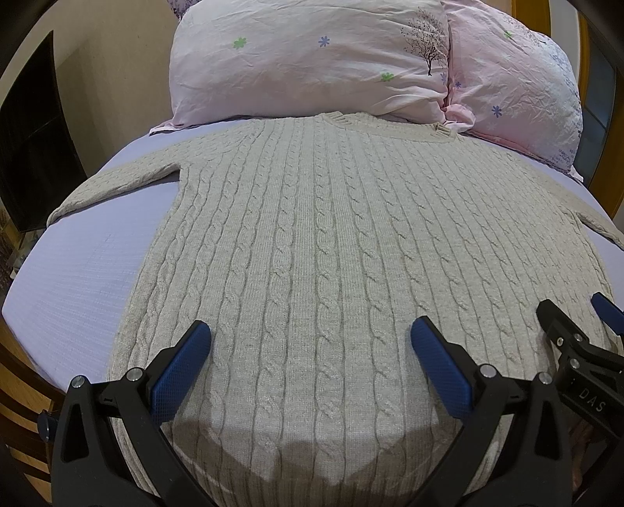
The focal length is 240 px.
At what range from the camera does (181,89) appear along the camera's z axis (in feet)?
1.012

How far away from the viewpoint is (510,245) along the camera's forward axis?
0.478ft

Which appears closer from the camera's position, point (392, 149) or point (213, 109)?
point (392, 149)

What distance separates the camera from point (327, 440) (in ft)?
0.256

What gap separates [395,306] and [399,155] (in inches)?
7.66

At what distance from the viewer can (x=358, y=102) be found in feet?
1.054

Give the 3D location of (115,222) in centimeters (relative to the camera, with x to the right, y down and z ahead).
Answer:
(-19.7, -3.7, 18.1)

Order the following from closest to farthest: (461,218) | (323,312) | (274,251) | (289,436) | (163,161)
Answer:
(289,436), (323,312), (274,251), (461,218), (163,161)

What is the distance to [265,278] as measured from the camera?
5.21 inches

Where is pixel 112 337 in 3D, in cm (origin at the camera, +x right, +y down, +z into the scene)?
(-12.1, 4.8, 10.4)

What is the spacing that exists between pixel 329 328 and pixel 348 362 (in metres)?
0.019

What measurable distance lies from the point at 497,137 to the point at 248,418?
1.886ft

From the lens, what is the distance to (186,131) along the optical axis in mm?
339

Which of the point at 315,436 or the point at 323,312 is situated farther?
the point at 323,312

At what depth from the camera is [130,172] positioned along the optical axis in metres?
0.237

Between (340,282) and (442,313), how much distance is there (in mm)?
60

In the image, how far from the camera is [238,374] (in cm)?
9.7
